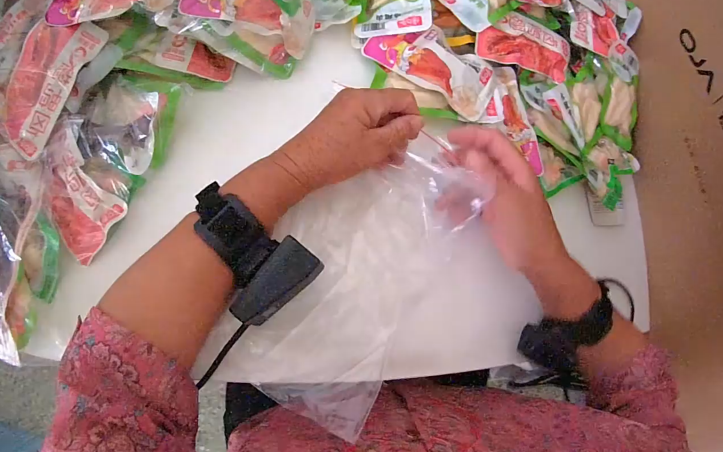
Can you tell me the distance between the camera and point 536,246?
0.260 meters

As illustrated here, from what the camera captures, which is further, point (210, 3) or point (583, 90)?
point (583, 90)

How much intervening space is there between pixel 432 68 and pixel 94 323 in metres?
0.363

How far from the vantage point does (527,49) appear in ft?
1.115

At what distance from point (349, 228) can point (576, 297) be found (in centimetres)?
20.9

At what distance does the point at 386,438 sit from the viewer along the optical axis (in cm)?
26.6

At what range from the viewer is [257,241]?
236 millimetres

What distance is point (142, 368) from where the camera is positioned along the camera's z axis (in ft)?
0.583

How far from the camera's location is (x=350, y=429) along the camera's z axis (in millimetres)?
217

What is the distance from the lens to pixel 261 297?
0.240 metres

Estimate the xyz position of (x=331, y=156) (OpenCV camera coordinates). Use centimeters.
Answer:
(-2.1, -4.9, 24.7)

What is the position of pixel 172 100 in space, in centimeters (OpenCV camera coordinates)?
(-16.0, -11.0, 25.6)

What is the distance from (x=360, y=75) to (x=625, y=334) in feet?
1.221

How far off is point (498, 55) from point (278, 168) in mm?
276

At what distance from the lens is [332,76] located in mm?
332

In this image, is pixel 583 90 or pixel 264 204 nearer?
pixel 264 204

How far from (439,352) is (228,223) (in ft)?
0.672

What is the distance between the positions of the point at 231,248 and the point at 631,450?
34.3 cm

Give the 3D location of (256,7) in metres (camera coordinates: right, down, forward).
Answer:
(-0.093, -0.200, 0.263)

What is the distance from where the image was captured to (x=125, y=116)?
23.7cm
